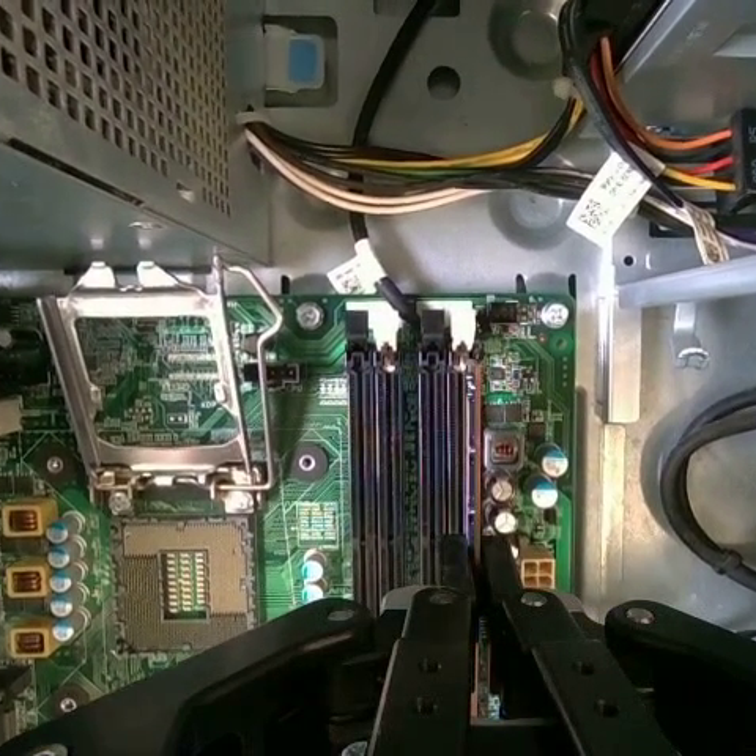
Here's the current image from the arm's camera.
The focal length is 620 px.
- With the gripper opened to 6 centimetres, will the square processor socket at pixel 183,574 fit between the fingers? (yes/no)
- yes
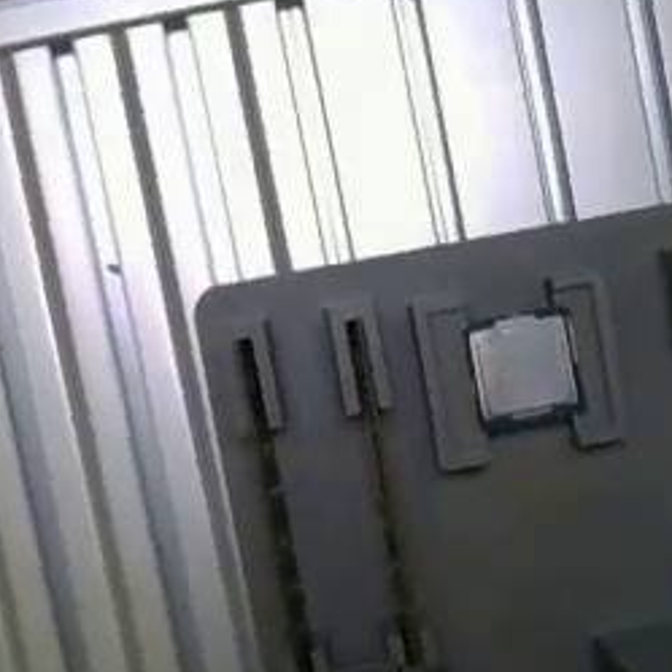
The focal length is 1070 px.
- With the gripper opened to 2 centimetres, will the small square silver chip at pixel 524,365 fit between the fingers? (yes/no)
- no
